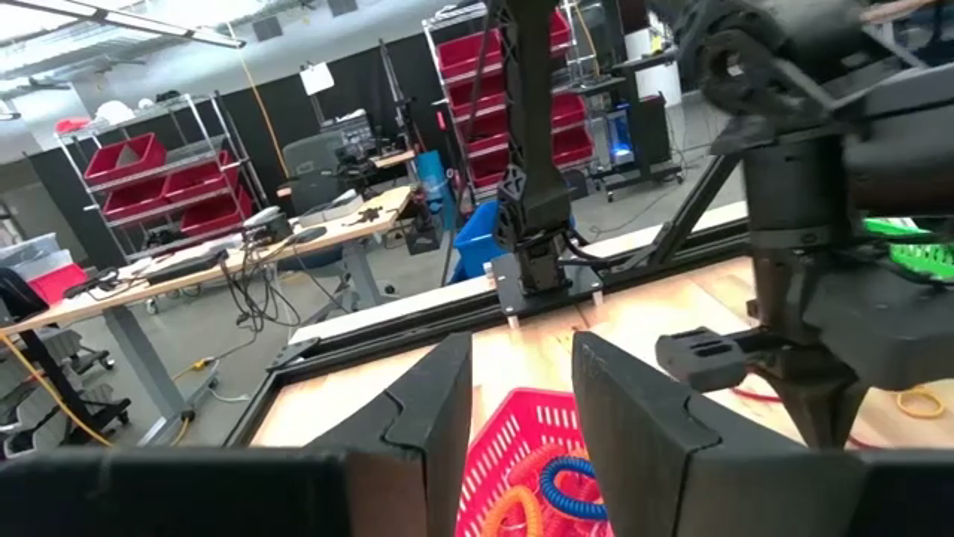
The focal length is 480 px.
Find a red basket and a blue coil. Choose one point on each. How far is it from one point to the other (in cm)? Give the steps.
Red basket: pixel (105, 170), depth ≈ 370.8 cm
Blue coil: pixel (588, 512), depth ≈ 28.6 cm
Offset across the image ≈ 312.6 cm
Depth offset = 370.8 - 28.6 = 342.2 cm
Total distance = √(offset across the image² + depth offset²) = √(312.6² + 342.2²) = 463.5 cm
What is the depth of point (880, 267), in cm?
24.6
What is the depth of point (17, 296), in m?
1.86
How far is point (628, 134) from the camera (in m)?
3.46
